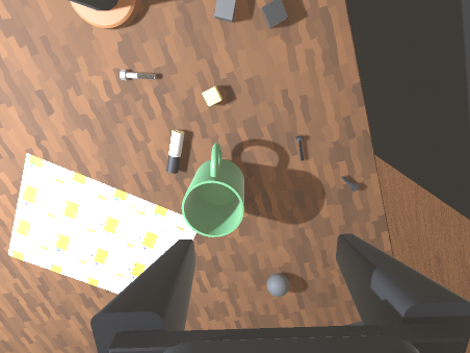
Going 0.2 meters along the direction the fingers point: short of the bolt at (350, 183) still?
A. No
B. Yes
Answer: B
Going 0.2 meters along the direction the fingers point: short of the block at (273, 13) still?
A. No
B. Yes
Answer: B
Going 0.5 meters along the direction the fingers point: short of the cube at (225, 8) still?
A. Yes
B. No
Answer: B
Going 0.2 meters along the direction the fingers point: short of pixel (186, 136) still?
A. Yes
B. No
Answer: A
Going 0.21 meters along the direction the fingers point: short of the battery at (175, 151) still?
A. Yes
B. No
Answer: A
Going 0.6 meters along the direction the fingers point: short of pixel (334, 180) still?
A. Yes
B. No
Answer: B
